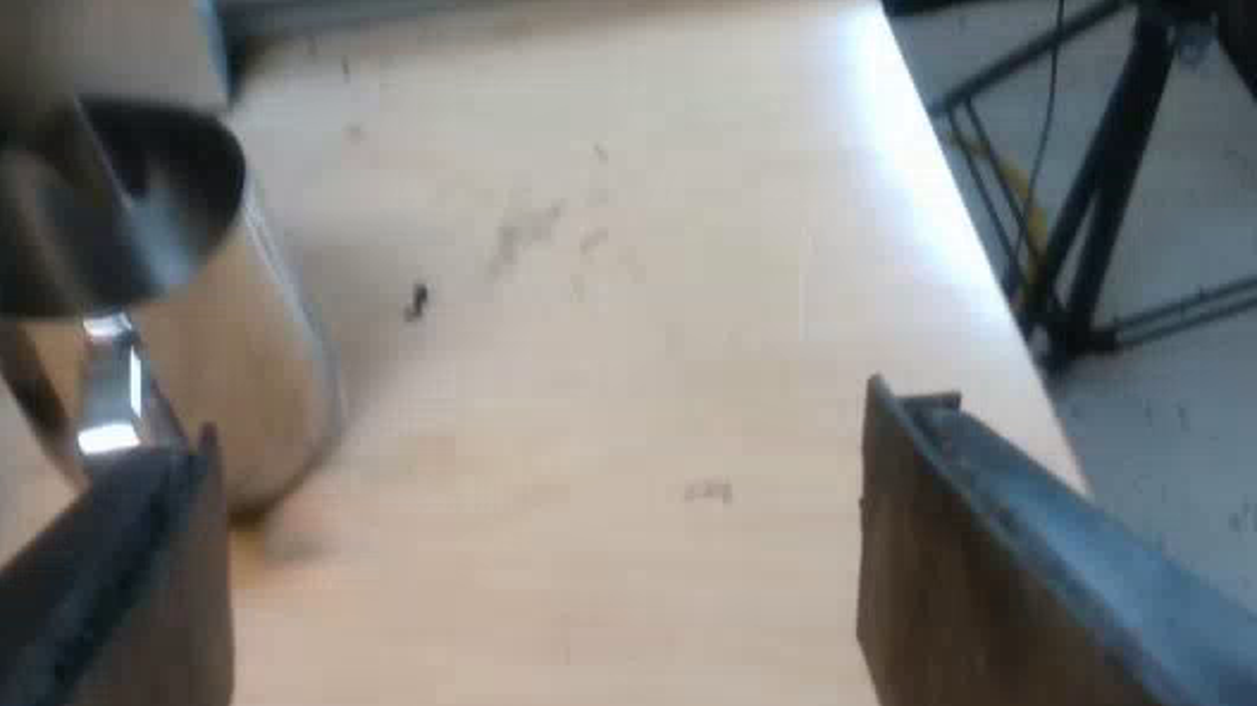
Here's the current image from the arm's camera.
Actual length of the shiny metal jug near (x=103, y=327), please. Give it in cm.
11.2 cm
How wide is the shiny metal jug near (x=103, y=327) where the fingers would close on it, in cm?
6.8 cm
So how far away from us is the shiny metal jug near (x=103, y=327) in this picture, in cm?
31.7 cm
